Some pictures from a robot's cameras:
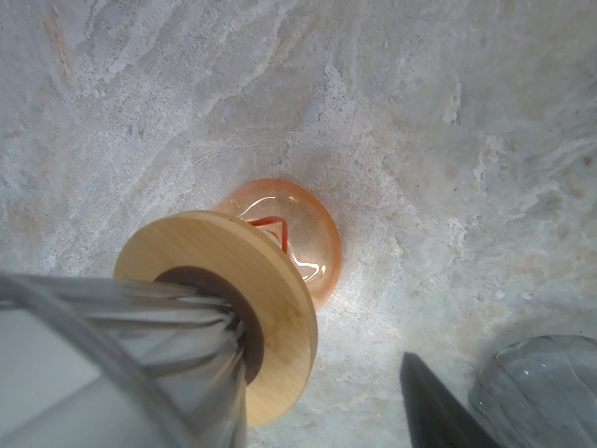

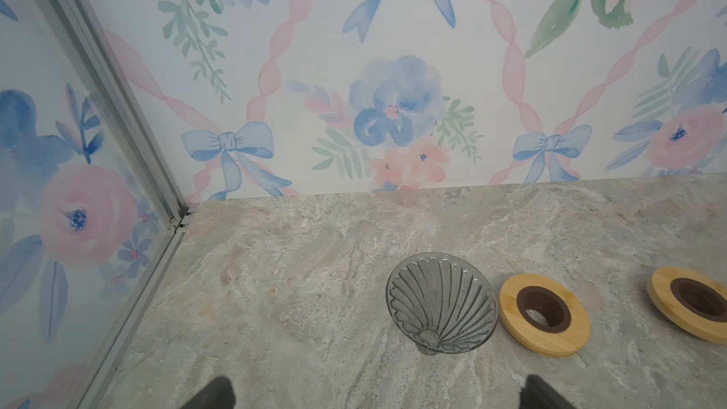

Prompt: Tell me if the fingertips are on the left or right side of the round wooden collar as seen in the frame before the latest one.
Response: Right

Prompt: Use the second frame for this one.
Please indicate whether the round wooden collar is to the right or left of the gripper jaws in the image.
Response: Right

